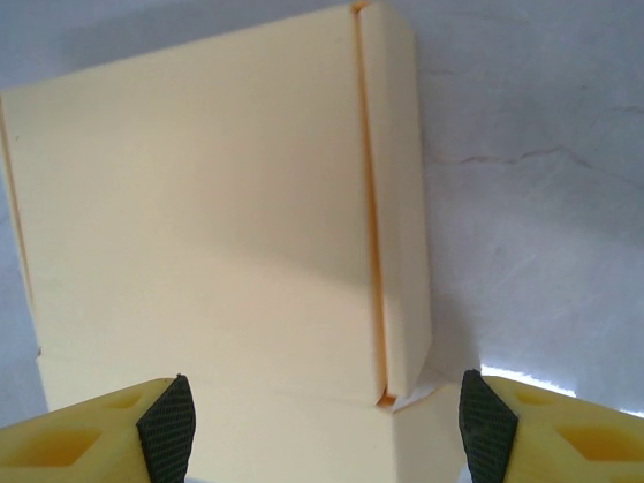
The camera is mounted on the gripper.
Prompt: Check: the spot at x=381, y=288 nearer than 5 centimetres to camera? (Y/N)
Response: N

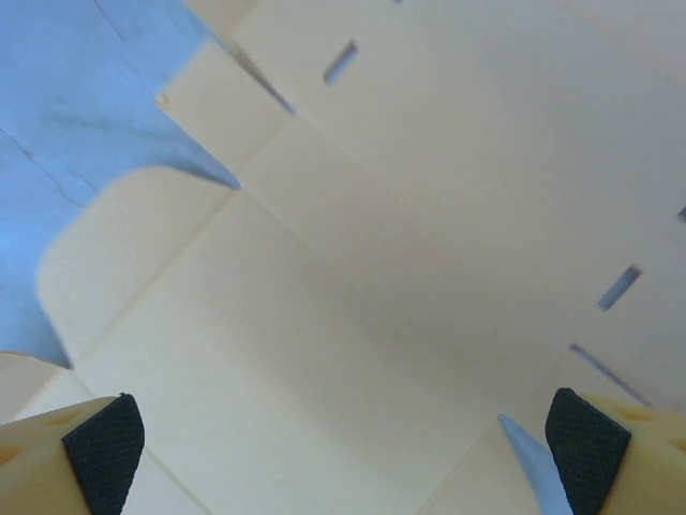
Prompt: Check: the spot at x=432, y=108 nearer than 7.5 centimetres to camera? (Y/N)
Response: N

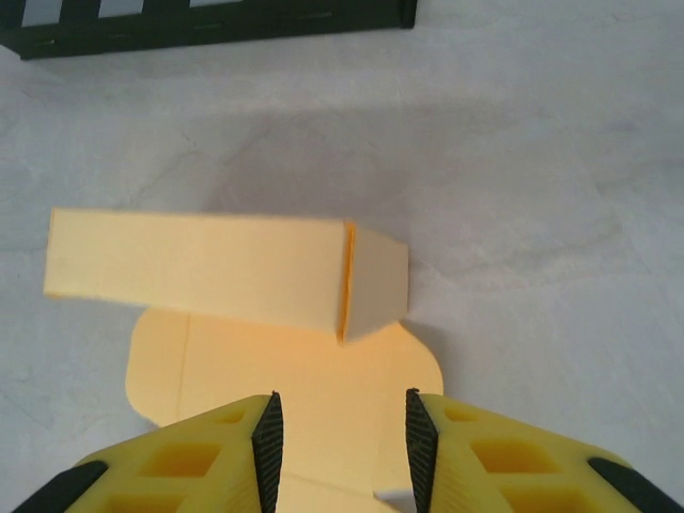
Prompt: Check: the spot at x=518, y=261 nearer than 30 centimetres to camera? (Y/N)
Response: Y

